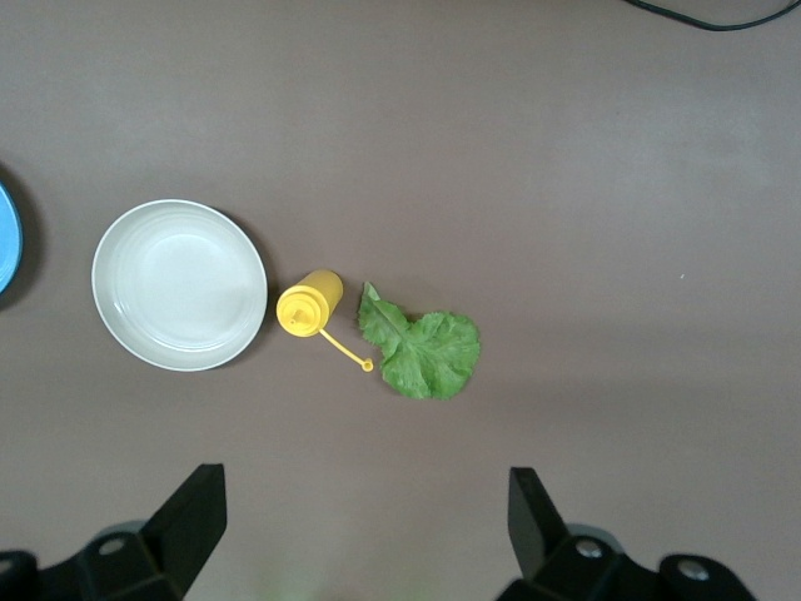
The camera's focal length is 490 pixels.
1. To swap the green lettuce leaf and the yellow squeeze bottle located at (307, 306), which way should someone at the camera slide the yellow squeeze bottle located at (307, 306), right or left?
Right
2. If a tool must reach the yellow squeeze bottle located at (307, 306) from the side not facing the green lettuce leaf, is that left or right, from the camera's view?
Left
